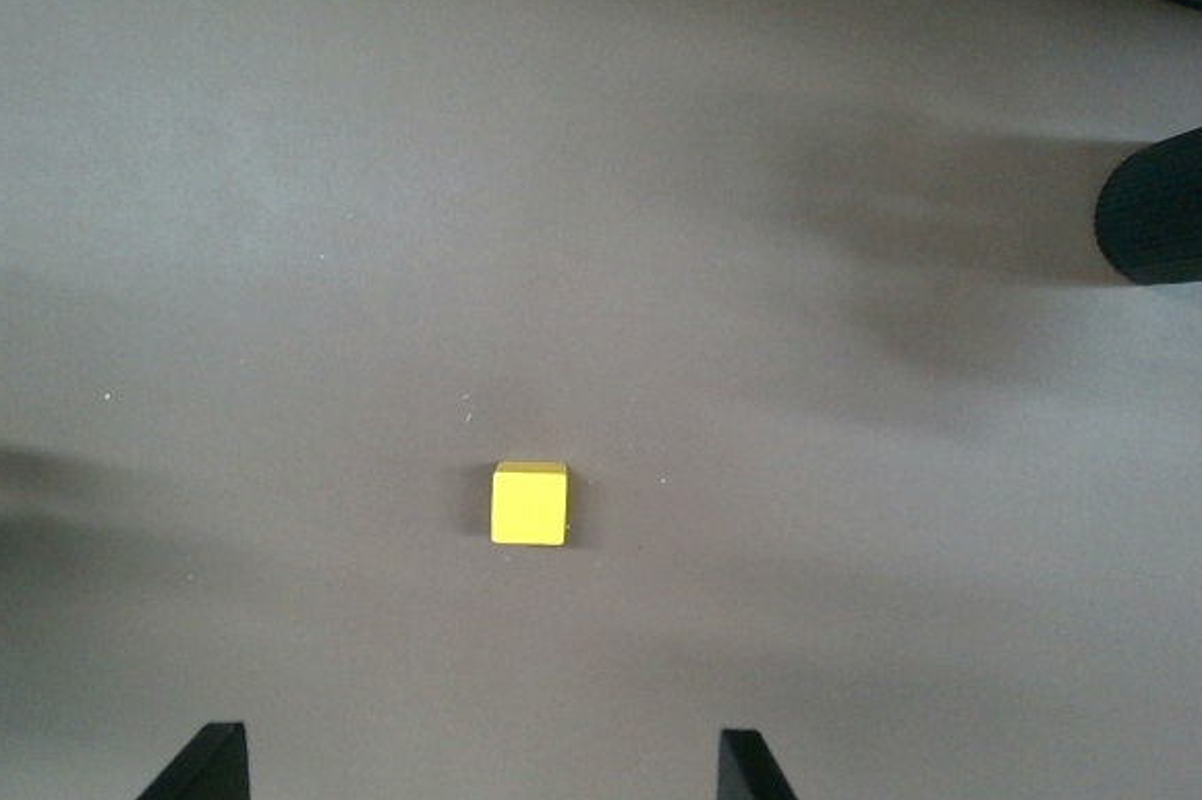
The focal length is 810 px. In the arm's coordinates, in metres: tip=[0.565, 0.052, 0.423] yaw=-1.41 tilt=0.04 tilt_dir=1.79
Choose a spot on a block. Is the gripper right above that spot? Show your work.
Block: pixel (529, 502)
Spot straight below the gripper: (542, 480)
Gap right in the image ≈ -0.009 m
Gap up in the image ≈ -0.015 m
Image right, in the arm's axes = (cos(yaw), sin(yaw)) = (cos(-1.41), sin(-1.41)) = (0.160, -0.987)
Image up, in the arm's axes = (-sin(yaw), cos(yaw)) = (0.987, 0.160)
Move = gap right × image right + gap up × image up = -0.009 × (0.160, -0.987) + (-0.015) × (0.987, 0.160) = (-0.016, 0.006) m
Goal = tip + move = (0.565, 0.052) + (-0.016, 0.006) = (0.549, 0.058) m
Length of the move = √((-0.016)² + 0.006²) = 0.017 m
Lined up (within 0.02 m)? 0.017 < 0.02, so yes
